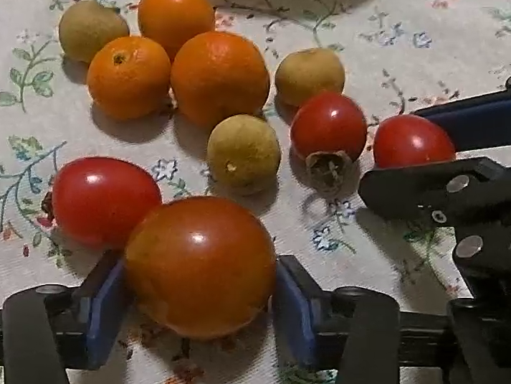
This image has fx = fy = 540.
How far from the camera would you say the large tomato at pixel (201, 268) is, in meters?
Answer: 0.132 meters
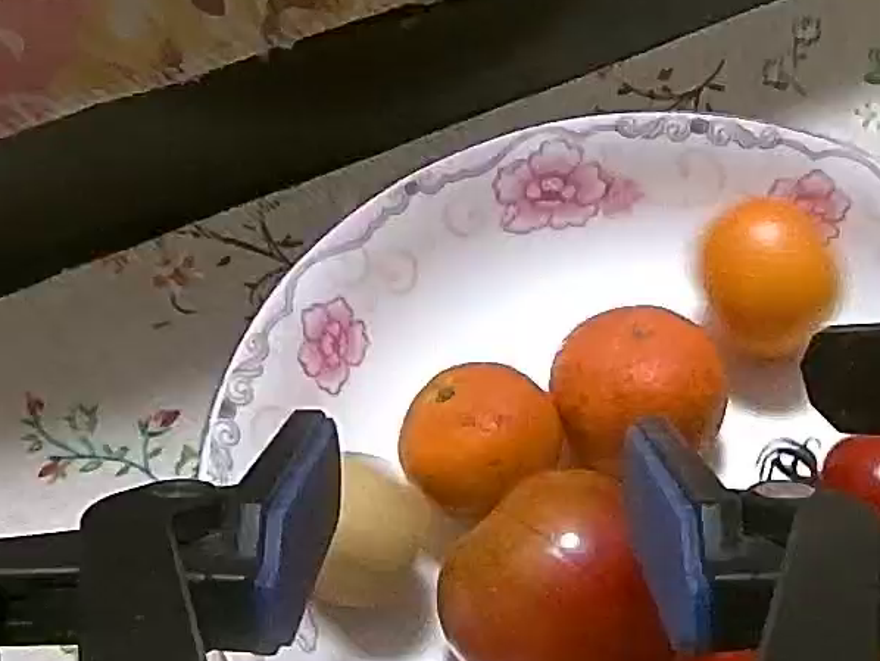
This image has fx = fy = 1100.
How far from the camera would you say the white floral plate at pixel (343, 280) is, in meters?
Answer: 0.234 meters
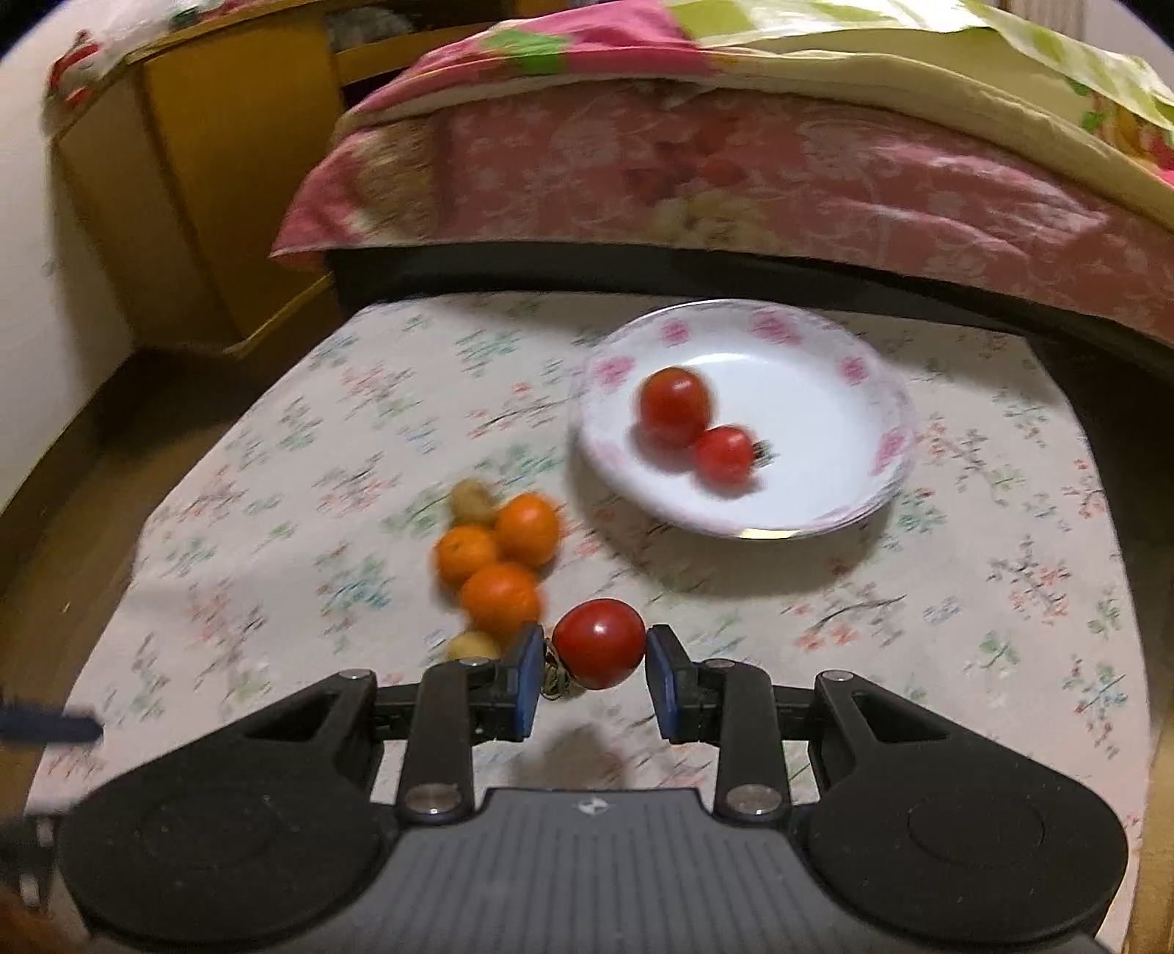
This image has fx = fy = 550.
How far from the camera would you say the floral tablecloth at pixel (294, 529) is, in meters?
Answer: 0.283 meters
